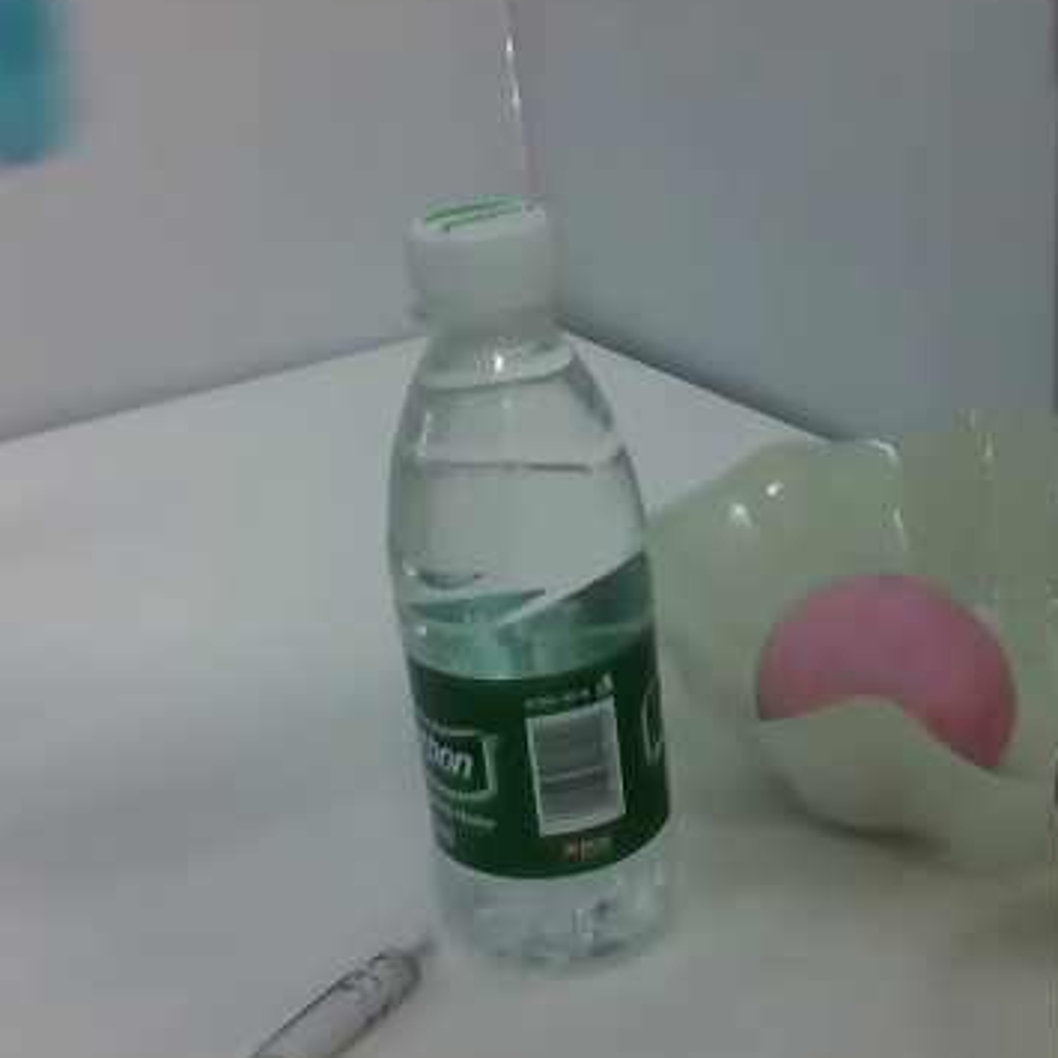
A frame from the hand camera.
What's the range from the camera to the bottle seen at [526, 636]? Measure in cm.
39.9
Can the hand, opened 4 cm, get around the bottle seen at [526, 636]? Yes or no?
No.
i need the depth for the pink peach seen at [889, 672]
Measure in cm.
45.4
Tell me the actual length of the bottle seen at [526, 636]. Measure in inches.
7.2
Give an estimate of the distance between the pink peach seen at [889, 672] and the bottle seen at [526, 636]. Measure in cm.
10.6
